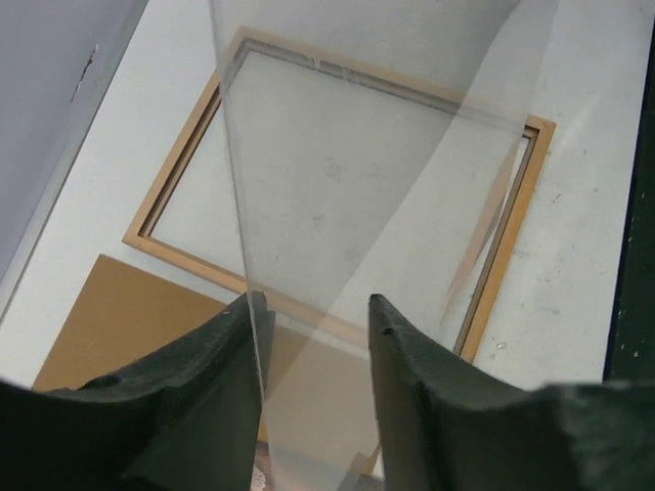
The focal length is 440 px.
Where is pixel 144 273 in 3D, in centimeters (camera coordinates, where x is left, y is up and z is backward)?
(22.7, -3.5, -55.1)

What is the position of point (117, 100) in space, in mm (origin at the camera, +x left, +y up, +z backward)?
(297, 204, -626)

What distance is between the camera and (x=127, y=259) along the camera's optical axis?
1.842 ft

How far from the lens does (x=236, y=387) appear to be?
0.10 meters

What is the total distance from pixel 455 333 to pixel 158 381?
46.3cm

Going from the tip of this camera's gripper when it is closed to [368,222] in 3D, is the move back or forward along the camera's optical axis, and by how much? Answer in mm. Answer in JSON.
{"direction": "forward", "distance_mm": 406}

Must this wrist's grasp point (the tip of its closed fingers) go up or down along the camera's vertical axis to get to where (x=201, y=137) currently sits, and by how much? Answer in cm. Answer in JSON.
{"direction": "up", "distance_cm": 16.3}

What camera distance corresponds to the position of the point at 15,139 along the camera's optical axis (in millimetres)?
555

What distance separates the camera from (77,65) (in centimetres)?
61.9

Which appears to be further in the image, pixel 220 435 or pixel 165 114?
pixel 165 114

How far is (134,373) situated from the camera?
80 mm

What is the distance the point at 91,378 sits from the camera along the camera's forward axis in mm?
522

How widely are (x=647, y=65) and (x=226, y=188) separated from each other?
1.848 feet

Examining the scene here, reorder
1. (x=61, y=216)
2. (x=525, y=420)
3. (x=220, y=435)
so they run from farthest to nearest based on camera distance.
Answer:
1. (x=61, y=216)
2. (x=220, y=435)
3. (x=525, y=420)

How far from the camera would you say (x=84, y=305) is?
1.796 ft

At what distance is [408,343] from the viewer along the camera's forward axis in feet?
0.32

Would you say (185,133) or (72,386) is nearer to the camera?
(72,386)

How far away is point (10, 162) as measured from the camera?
1.825 feet

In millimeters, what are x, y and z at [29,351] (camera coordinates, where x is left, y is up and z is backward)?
(368, -131, -542)

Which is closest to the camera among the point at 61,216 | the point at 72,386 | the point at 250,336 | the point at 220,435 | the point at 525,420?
the point at 525,420

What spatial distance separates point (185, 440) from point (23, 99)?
635mm

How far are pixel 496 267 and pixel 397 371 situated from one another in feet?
1.52

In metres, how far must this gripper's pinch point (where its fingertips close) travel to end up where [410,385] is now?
0.08

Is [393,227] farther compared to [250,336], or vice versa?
[393,227]

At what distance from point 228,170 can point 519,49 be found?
415mm

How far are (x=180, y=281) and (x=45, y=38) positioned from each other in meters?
0.35

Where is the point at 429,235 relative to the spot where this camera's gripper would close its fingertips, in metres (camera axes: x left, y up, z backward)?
(-0.133, 0.031, -0.410)
